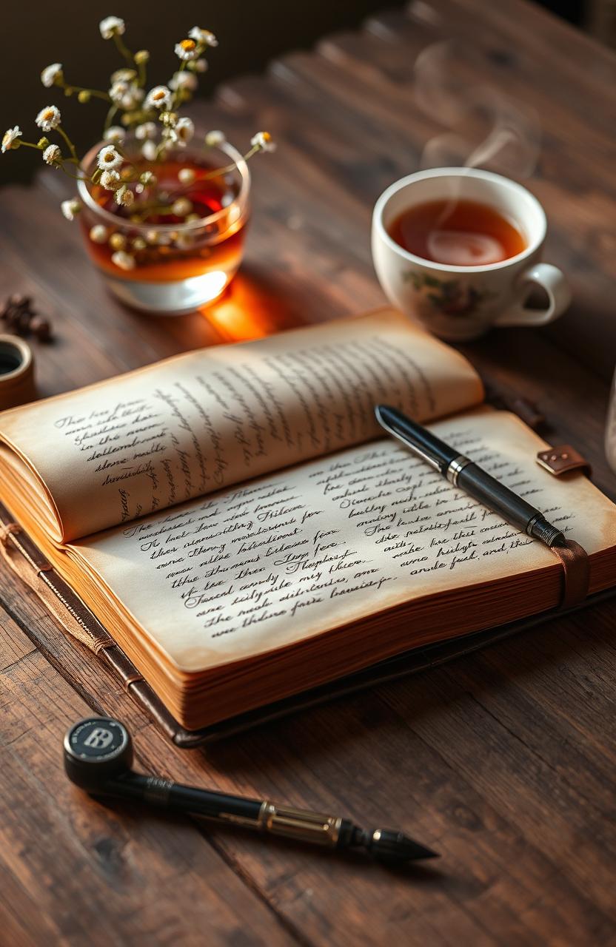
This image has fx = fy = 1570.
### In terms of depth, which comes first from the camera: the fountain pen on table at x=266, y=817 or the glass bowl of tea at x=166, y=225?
the fountain pen on table

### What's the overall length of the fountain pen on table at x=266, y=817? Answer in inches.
6.2 inches

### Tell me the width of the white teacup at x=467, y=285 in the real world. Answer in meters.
0.090 meters

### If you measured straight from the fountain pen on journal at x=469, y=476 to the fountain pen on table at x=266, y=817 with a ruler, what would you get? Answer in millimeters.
194 millimeters

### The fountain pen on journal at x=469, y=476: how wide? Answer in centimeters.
1.3 centimeters

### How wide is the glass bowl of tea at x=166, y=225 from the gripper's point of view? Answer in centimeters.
10.1 centimeters

